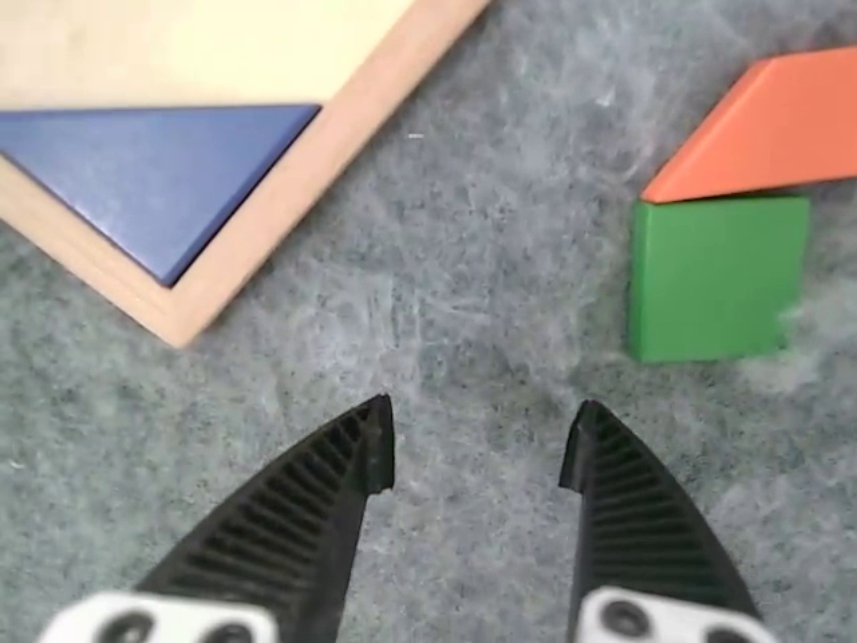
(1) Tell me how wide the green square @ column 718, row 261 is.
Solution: Approx. 3.5 cm
